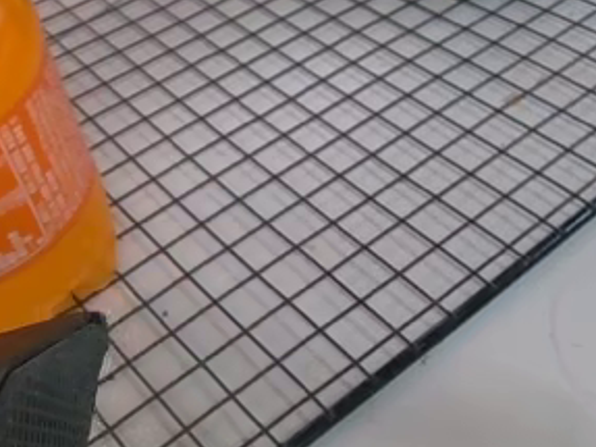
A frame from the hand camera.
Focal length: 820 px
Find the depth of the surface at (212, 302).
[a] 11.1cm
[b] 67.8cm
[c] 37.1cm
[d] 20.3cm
d
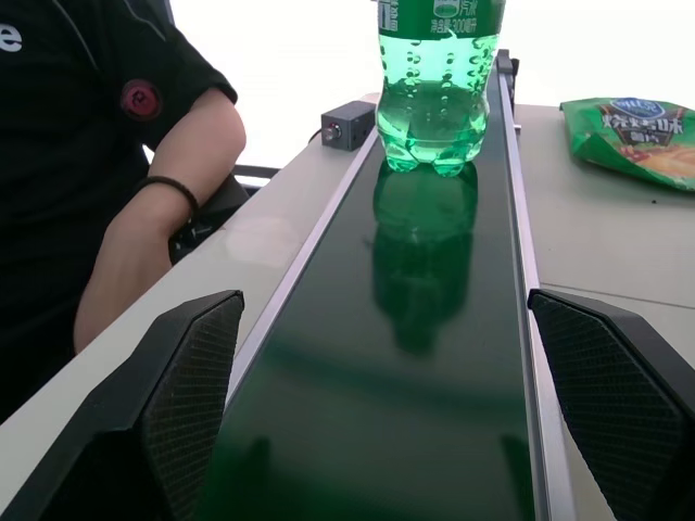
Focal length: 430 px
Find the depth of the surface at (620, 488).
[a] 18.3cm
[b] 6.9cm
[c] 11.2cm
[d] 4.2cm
b
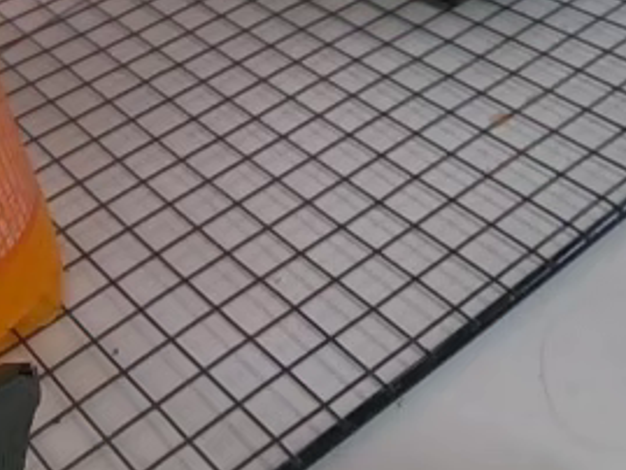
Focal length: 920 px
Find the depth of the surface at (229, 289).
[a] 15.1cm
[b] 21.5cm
b
